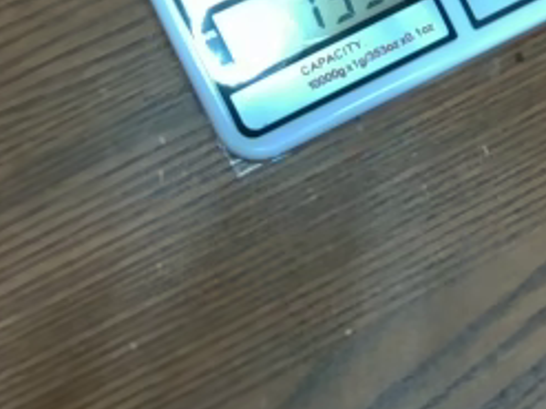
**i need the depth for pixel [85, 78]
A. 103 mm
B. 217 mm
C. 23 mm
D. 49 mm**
B. 217 mm

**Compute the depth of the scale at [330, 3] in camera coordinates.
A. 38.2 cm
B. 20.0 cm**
B. 20.0 cm

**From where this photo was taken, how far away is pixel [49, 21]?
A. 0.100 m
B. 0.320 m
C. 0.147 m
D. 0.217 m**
D. 0.217 m

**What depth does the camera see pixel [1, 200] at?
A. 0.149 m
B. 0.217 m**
B. 0.217 m

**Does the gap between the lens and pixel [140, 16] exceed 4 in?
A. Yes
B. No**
A. Yes

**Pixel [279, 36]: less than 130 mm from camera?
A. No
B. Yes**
A. No

